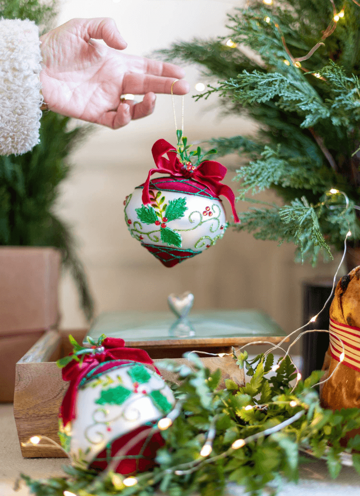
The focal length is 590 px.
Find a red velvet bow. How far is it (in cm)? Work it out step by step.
Pixel: (198, 174)
Edges: (154, 159), (234, 196)
Span in the image = √((234 - 154)² + (196 - 159)²) = 88 px
Real span ≈ 10.3 cm
Distance from the camera = focal length · real span / span in the image = 590 · 10.3 / 88 = 69.1 cm
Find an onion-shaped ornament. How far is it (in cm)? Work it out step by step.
Pixel: (113, 408)
Edges: (112, 339), (114, 471)
Span in the image = √((114 - 112)² + (471 - 339)²) = 132 px
Real span ≈ 11.5 cm
Distance from the camera = focal length · real span / span in the image = 590 · 11.5 / 132 = 51.4 cm
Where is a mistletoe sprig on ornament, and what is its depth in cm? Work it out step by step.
Pixel: (190, 154)
Edges: (176, 135), (200, 162)
Span in the image = √((200 - 176)² + (162 - 135)²) = 36 px
Real span ≈ 4.3 cm
Distance from the camera = focal length · real span / span in the image = 590 · 4.3 / 36 = 70.5 cm
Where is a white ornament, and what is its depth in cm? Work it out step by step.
Pixel: (114, 408)
Edges: (64, 447), (158, 375)
Span in the image = √((158 - 64)² + (447 - 375)²) = 118 px
Real span ≈ 10.3 cm
Distance from the camera = focal length · real span / span in the image = 590 · 10.3 / 118 = 51.5 cm
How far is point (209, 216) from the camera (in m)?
0.667
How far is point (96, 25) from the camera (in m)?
0.714
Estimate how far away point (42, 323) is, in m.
0.775
